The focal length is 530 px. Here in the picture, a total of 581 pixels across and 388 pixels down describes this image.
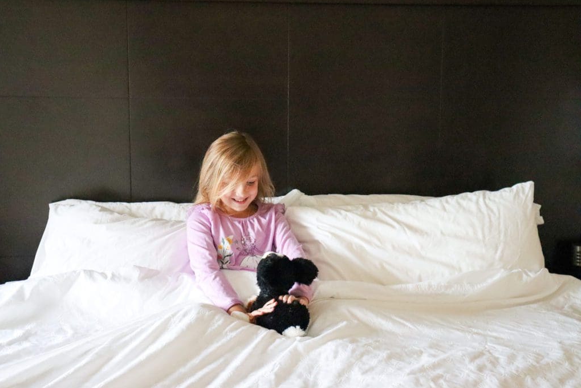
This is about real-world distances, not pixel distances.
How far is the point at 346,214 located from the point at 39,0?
54.9 inches

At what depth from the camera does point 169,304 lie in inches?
60.1

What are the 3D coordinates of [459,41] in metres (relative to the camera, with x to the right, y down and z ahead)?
(0.69, -0.62, 2.16)

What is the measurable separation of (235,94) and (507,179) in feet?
3.88

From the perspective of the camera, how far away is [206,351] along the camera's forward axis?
1.24 metres

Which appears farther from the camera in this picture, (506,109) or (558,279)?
(506,109)

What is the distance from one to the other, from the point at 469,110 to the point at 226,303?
131cm

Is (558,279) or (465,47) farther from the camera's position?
(465,47)

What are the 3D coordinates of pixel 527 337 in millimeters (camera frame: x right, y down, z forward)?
(643, 389, 1436)

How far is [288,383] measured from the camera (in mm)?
1142

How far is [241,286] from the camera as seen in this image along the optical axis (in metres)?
1.64

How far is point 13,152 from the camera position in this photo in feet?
6.62

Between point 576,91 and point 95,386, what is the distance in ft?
6.94

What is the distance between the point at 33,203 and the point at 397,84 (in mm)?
1511

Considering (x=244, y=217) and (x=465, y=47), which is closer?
(x=244, y=217)

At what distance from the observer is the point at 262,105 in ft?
6.89

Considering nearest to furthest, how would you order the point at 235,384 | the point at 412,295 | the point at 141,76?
1. the point at 235,384
2. the point at 412,295
3. the point at 141,76

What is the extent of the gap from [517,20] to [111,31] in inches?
63.9

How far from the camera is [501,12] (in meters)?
2.16

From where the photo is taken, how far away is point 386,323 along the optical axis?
147cm

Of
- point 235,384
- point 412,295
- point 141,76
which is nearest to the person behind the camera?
point 235,384

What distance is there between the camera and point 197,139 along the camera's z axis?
2084mm

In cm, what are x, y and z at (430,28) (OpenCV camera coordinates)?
(56, -67, 214)
